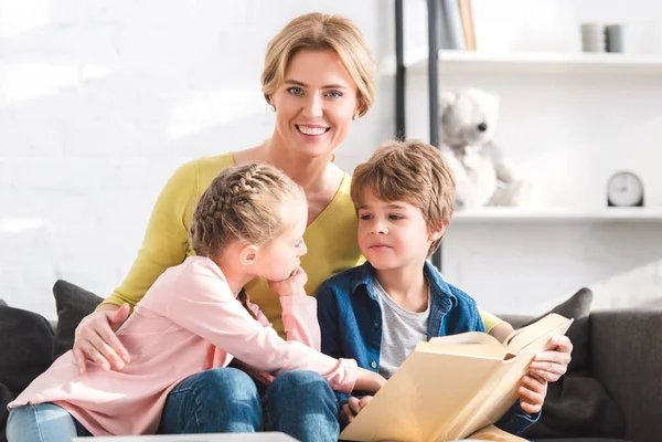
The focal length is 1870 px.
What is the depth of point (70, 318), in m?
4.147
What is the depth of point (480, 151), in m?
5.569
